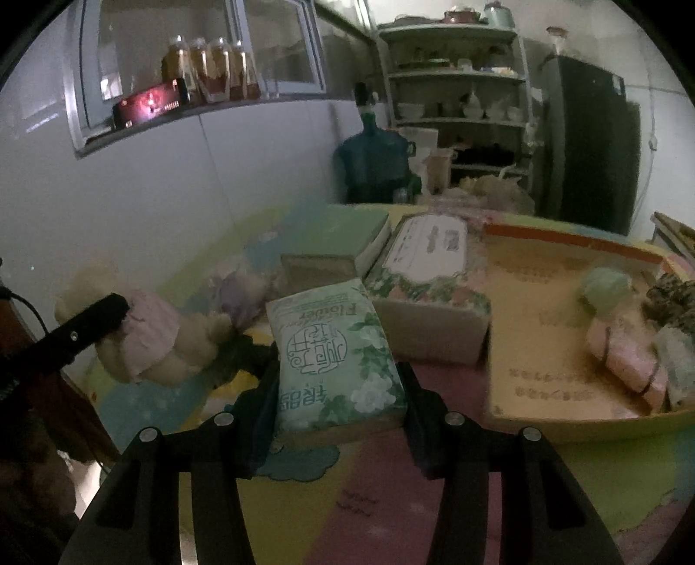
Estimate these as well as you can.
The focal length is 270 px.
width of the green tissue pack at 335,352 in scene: 4 cm.
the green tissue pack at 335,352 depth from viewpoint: 10 cm.
